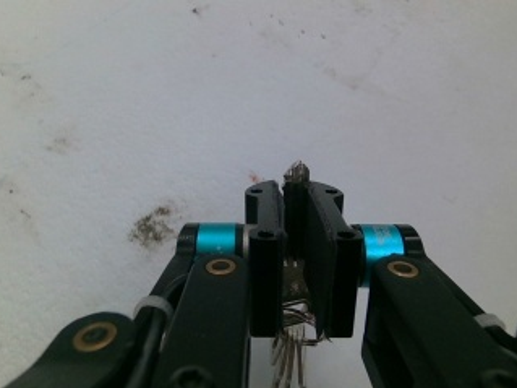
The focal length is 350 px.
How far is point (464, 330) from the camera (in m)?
0.055
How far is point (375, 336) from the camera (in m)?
0.073
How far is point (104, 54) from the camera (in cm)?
21.7
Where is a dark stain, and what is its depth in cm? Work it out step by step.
Pixel: (151, 232)
Opposite edges: (132, 241), (169, 220)
Span in the image = sqrt((169 - 132)^2 + (241 - 220)^2) = 43 px
Physical span: about 2.0 cm
Depth = focal length * physical span / span in the image = 350 * 2.0 / 43 = 16.3 cm
